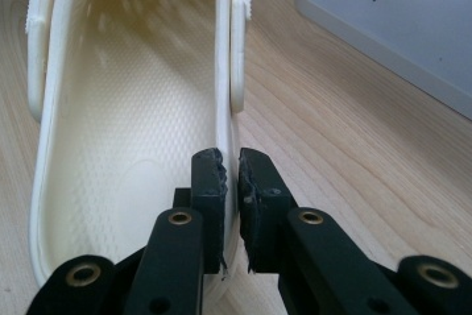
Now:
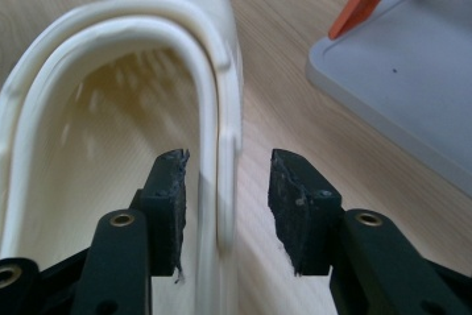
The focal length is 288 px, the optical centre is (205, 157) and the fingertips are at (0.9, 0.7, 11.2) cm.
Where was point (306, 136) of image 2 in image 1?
[296, 56]
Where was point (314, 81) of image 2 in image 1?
[303, 11]
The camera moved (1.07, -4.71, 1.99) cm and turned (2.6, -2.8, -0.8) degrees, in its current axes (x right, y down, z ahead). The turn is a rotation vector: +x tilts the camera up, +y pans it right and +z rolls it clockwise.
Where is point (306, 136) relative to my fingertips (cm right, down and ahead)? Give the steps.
Same point in image 1: (296, 56)
Lens distortion: small
With the camera's turn undone = (296, 56) rotated by (-2.6, 2.8, 0.8) degrees = (312, 70)
Shift in y = 70 - 136 = -66 px
Pixels from centre = 70 - 157 = -87 px
Depth = (focal length * move down - pixels from centre * move ahead) / shift = (288 * (-4.71) - (-87) * 1.99) / (-66) = (-1356.48 - (-173.13)) / (-66) = -1183.35 / (-66) = 17.9 cm
Right of the camera = (x - centre x) * depth / focal length = (306 - 205) * 17.9 / 288 = 6.3 cm
Down from the camera = (y - centre y) * depth / focal length = (136 - 157) * 17.9 / 288 = -1.3 cm
From the fingertips = (right, down, depth) - fingertips = (6.3, -1.3, 17.9) - (0.9, 0.7, 11.2) = (5.4, -2.0, 6.7) cm
Would closing now pinch that exact spot? no
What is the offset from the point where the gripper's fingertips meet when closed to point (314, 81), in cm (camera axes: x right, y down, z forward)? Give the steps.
Same point in image 1: (303, 11)
Lens distortion: small
With the camera's turn undone = (303, 11) rotated by (-2.6, 2.8, 0.8) degrees = (319, 26)
Shift in y = 26 - 81 = -55 px
Pixels from centre = 26 - 157 = -131 px
Depth = (focal length * move down - pixels from centre * move ahead) / shift = (288 * (-4.71) - (-131) * 1.99) / (-55) = (-1356.48 - (-260.69)) / (-55) = -1095.79 / (-55) = 19.9 cm
Right of the camera ≈ 7.7 cm
Down from the camera ≈ -5.4 cm
From the fingertips = (right, down, depth) - fingertips = (7.7, -5.4, 19.9) - (0.9, 0.7, 11.2) = (6.8, -6.1, 8.7) cm
Would closing now pinch that exact spot? no
